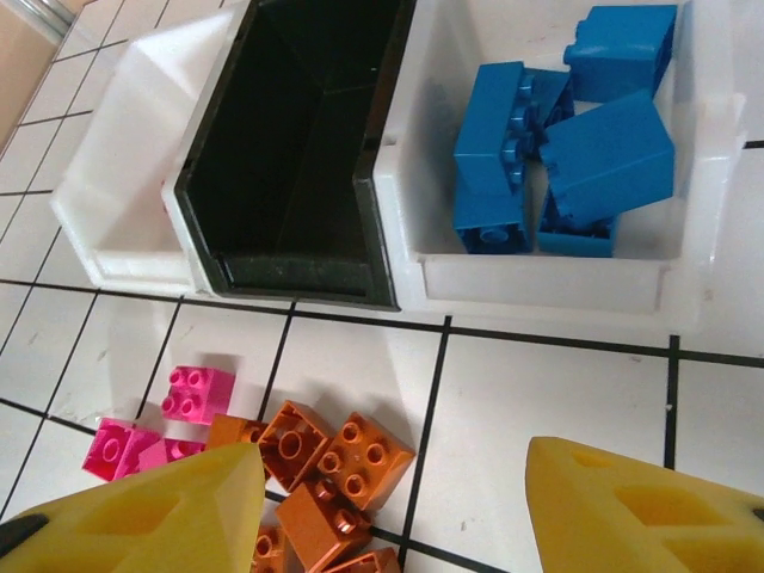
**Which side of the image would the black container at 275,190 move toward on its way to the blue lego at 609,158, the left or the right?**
Right

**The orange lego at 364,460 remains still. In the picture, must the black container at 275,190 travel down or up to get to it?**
Down

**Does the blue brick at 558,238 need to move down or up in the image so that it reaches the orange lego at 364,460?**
Down

